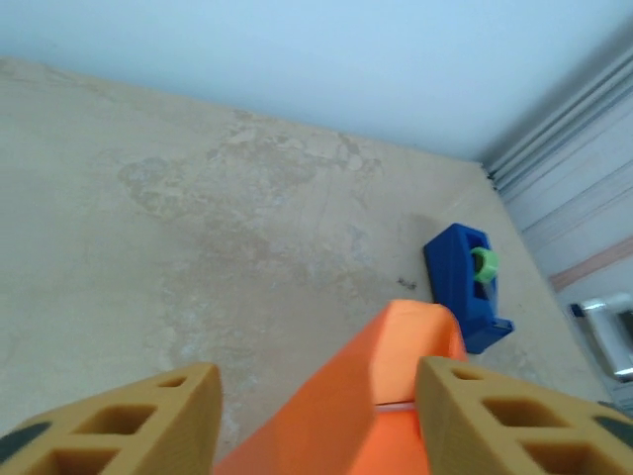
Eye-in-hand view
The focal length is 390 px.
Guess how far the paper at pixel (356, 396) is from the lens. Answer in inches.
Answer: 6.3 in or so.
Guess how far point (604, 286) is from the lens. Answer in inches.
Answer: 25.8 in or so.
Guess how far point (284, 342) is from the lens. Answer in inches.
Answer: 14.8 in or so.
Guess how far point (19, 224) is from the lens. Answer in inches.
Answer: 12.8 in or so.
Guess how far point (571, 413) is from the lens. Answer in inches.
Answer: 2.5 in or so.
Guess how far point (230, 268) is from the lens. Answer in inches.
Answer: 15.5 in or so.
